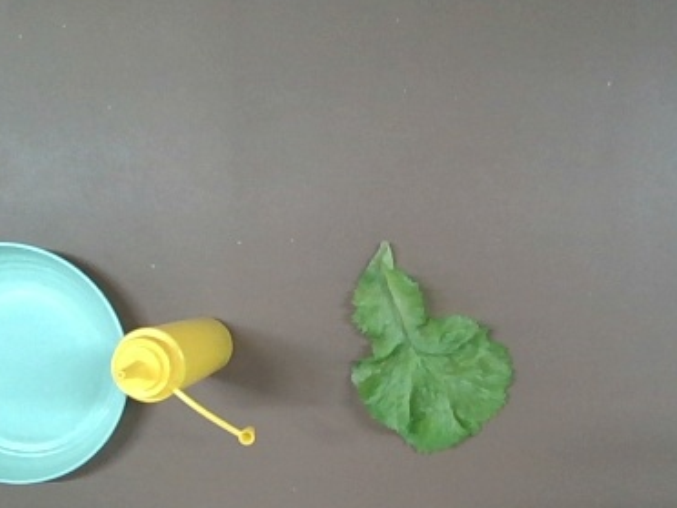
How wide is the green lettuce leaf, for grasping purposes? I'd say 10.1cm.
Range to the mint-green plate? About 58.9cm from the camera.
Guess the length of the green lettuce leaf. 14.4cm, roughly.
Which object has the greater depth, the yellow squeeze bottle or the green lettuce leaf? The green lettuce leaf is more distant.
